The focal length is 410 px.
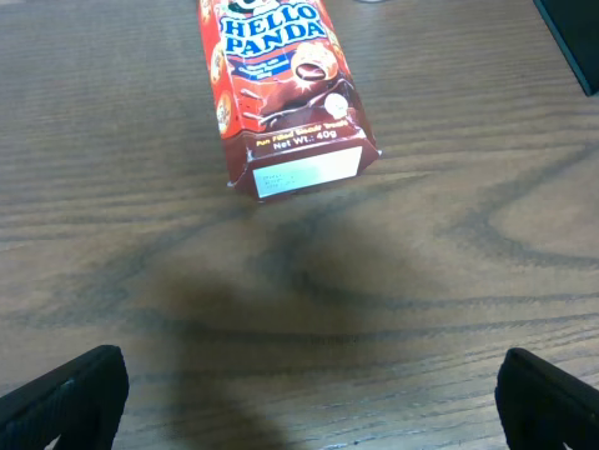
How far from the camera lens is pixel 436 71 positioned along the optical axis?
260 mm

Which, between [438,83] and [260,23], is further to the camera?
[438,83]

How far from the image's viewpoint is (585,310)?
205 mm

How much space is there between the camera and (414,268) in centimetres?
21.2

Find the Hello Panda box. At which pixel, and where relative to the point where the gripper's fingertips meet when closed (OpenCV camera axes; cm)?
(280, 86), offset (-1.1, -10.2, 10.6)

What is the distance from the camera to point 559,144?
241 millimetres

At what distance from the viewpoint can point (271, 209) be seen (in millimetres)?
223

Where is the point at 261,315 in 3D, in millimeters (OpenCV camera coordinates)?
(-19, 45, 203)

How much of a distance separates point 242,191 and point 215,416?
114 millimetres

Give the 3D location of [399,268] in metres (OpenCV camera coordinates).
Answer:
(0.053, 0.023, 0.212)

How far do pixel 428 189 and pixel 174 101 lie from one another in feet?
0.527

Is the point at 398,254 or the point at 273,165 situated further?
the point at 398,254

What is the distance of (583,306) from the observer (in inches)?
8.12

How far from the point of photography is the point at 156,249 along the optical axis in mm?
214

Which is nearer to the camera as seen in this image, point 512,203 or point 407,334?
point 407,334

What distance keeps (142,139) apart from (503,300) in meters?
0.218

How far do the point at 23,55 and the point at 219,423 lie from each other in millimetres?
253

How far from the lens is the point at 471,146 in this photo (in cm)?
24.0
